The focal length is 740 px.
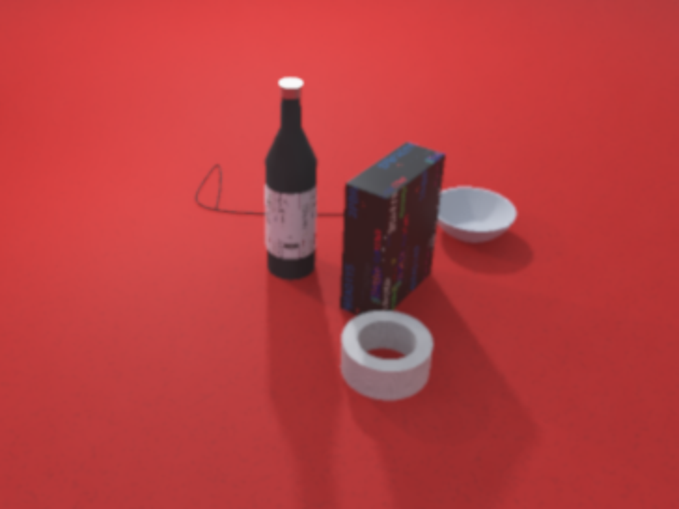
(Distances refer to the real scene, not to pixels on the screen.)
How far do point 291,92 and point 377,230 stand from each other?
0.22 m

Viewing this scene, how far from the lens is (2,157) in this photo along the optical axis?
4.648ft

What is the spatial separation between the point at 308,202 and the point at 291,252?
0.09m

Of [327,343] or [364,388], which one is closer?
[364,388]

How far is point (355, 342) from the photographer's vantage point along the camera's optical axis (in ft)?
3.09

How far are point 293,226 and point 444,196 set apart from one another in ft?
1.07

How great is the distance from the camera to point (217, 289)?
1.10 m

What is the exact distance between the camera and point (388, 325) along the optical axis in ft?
3.23

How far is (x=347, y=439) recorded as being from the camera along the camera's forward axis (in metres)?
0.87

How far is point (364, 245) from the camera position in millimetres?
985

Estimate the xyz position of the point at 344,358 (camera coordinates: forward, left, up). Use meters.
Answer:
(0.942, -0.006, -0.132)

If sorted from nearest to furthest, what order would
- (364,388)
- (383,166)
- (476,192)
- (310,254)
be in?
(364,388) < (383,166) < (310,254) < (476,192)

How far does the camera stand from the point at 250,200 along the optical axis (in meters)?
1.31

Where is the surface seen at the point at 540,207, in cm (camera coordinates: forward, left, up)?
(132.6, -35.8, 8.3)

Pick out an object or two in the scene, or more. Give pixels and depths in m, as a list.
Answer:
- box [390,228]: 0.965 m
- bowl [474,213]: 1.283 m
- bottle [291,191]: 1.035 m

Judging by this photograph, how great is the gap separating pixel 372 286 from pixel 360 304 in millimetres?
43

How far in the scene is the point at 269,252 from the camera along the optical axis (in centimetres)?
111.5

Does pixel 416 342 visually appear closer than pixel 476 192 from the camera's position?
Yes
